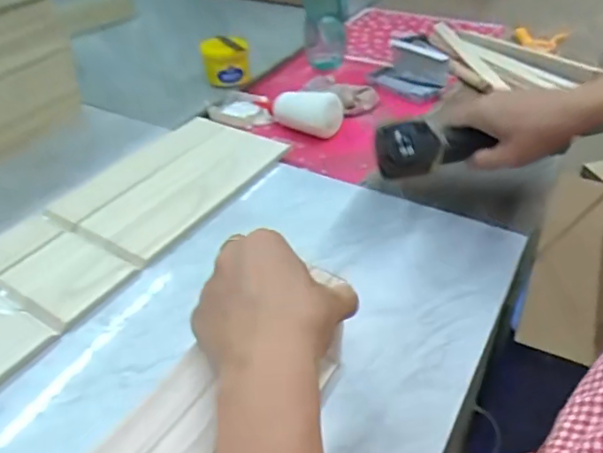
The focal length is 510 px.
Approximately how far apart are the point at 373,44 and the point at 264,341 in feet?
2.947

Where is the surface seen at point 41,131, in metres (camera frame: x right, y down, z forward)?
(-0.362, -0.133, 0.714)

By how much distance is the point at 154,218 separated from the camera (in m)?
0.581

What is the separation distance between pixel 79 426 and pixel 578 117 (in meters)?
0.492

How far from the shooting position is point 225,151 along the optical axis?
2.317ft

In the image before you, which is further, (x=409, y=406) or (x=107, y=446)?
(x=409, y=406)

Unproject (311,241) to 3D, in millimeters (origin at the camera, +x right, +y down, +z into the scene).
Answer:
(11, 16, 549)

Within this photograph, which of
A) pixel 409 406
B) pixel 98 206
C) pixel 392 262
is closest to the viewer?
pixel 409 406

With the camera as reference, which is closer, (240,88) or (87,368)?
(87,368)

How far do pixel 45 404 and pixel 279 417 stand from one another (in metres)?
0.282

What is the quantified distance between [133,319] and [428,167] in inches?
12.48

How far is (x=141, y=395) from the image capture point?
1.398ft

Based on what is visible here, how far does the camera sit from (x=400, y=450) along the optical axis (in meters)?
0.378

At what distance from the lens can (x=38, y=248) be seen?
0.562 metres

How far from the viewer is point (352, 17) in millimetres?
1126

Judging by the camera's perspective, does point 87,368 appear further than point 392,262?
No

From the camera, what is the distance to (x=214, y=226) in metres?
0.567

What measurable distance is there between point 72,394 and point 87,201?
0.260 metres

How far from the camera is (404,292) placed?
50.0 cm

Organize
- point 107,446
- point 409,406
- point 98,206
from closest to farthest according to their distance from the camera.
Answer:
point 107,446 → point 409,406 → point 98,206

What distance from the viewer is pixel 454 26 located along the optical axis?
105.2 centimetres

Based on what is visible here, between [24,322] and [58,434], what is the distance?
0.128 metres

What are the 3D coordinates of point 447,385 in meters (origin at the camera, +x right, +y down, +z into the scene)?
(0.119, 0.130, 0.417)
